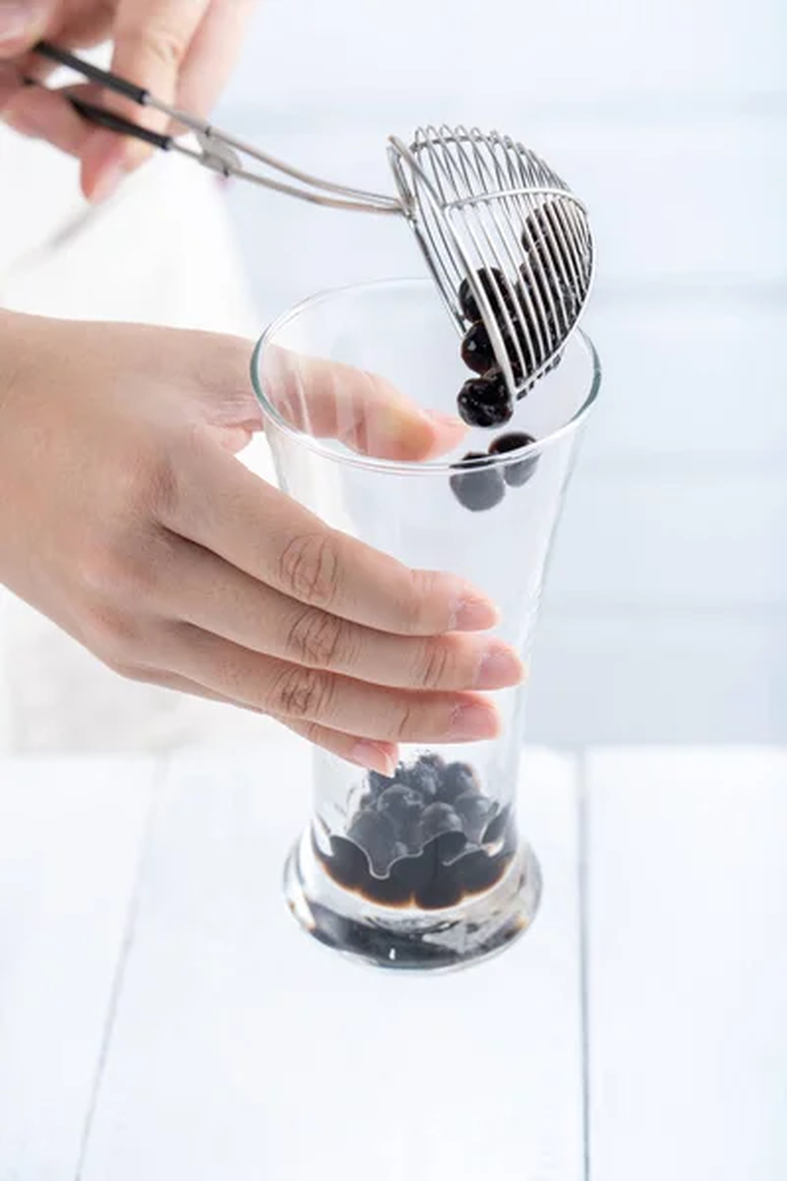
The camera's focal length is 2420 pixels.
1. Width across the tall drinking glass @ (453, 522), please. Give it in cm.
7.1 centimeters.
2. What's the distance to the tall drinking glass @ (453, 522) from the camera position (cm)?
57.5 centimeters.
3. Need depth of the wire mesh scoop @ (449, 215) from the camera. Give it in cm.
55.1 centimeters.
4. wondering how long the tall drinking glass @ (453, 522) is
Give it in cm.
17.6 centimeters.
